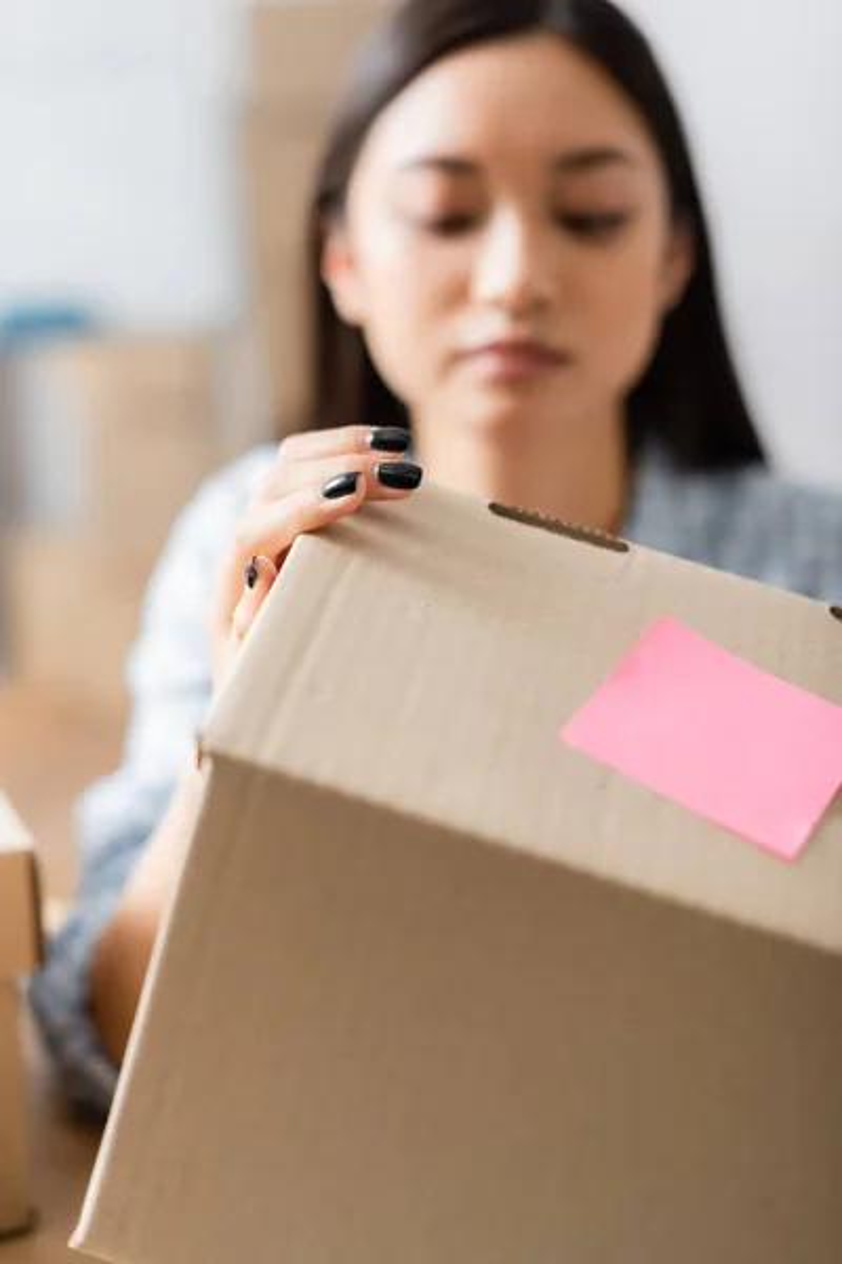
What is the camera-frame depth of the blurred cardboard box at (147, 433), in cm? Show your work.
Opposite edges: (135, 336), (152, 558)
Actual size across the line of sight ≈ 34.4 cm
Size in the image = √((152 − 135)² + (558 − 336)²) = 223 px
Focal length ≈ 1410 px
Distance from the camera = focal length × actual size / size in the image = 1410 × 34.4 / 223 = 217.5 cm
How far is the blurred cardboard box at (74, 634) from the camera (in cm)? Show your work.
Opposite edges: (77, 532), (77, 702)
Actual size across the line of sight ≈ 26.3 cm
Size in the image = 702 − 532 = 170 px
Distance from the camera = focal length × actual size / size in the image = 1410 × 26.3 / 170 = 218.1 cm
